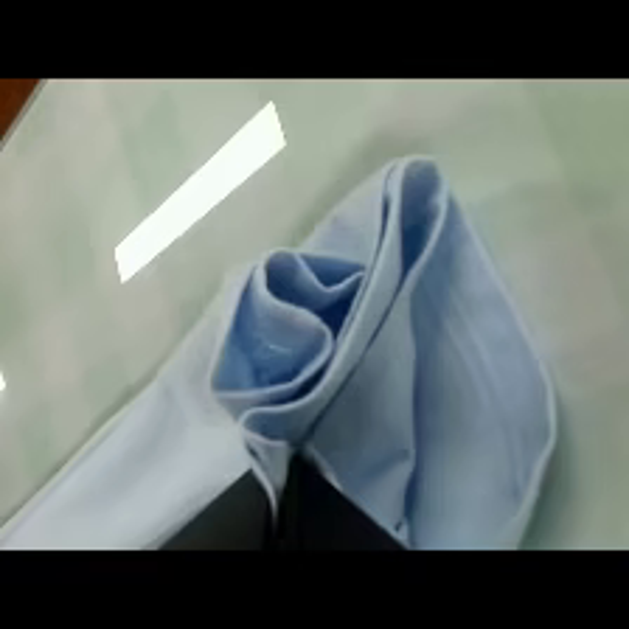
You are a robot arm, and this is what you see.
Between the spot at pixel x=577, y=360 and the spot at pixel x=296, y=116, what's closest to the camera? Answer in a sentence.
In this photo, of the spot at pixel x=577, y=360 and the spot at pixel x=296, y=116, the one closer to the camera is the spot at pixel x=577, y=360.

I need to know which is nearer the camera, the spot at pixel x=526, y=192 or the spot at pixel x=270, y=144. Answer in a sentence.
Of the two, the spot at pixel x=526, y=192 and the spot at pixel x=270, y=144, the one nearest the camera is the spot at pixel x=526, y=192.

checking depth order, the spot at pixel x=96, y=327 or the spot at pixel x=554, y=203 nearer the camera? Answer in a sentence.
Of the spot at pixel x=96, y=327 and the spot at pixel x=554, y=203, the camera is closer to the spot at pixel x=554, y=203.

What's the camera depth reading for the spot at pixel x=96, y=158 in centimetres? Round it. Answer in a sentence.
Along the camera's viewing axis, the spot at pixel x=96, y=158 is 29 cm out.

